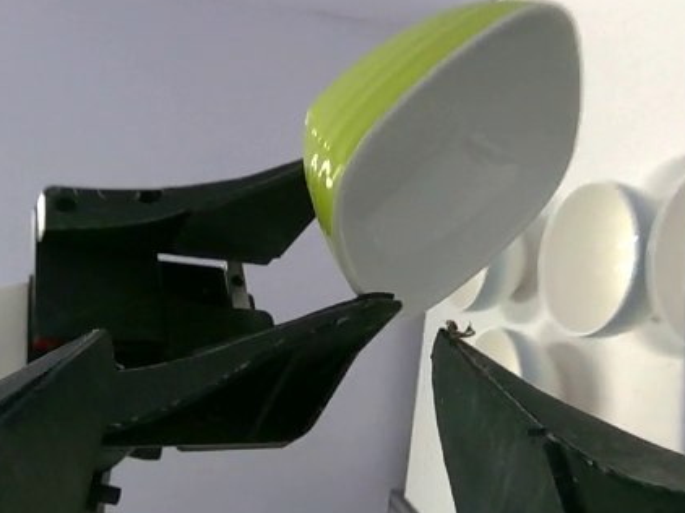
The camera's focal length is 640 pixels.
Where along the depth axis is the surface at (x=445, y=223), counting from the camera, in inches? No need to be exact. 9 inches
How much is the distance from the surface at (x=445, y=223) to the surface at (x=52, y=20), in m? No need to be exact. 0.86 metres
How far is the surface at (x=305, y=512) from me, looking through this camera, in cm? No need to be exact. 97 centimetres
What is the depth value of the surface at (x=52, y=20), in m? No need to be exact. 0.88 metres
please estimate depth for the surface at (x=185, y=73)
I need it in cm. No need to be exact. 92 centimetres
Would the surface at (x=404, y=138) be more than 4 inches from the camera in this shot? Yes
